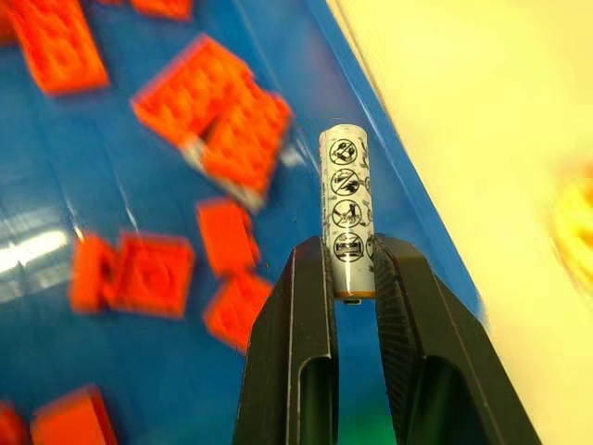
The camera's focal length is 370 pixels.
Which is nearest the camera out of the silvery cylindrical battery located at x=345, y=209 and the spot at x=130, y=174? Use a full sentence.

Of the silvery cylindrical battery located at x=345, y=209 and the spot at x=130, y=174, the camera is closer to the silvery cylindrical battery located at x=345, y=209.

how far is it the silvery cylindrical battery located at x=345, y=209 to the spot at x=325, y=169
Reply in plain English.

Straight-line distance, the silvery cylindrical battery located at x=345, y=209 to the spot at x=325, y=169: 1.6 centimeters.

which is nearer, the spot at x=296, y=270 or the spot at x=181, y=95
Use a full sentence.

Of the spot at x=296, y=270 and the spot at x=181, y=95, the one in front from the camera's view is the spot at x=296, y=270.

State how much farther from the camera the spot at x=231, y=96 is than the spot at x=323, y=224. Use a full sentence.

The front-to-back separation from the spot at x=323, y=224 back to the spot at x=231, y=96 is 9.3 centimeters.

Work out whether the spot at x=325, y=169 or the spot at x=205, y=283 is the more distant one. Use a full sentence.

Measured from the camera, the farther of the spot at x=325, y=169 and the spot at x=205, y=283 is the spot at x=205, y=283.

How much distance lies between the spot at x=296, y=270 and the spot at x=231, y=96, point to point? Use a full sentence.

Measured in 3D, the distance from the spot at x=296, y=270 to the spot at x=231, y=96 is 14.5 centimeters.

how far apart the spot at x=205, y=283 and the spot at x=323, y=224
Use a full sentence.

As the crow flies, the spot at x=205, y=283 to the spot at x=323, y=224 is 8.8 centimeters.

